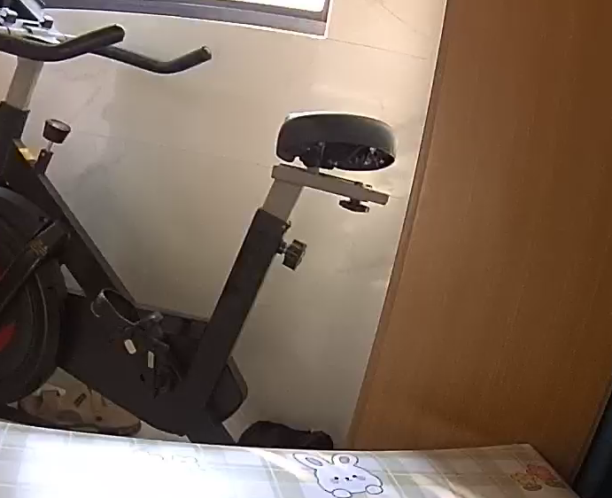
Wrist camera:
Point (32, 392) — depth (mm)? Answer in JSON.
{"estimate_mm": 1258}
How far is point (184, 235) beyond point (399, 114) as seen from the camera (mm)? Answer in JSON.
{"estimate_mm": 240}
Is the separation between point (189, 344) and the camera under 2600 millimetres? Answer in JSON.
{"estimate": true}
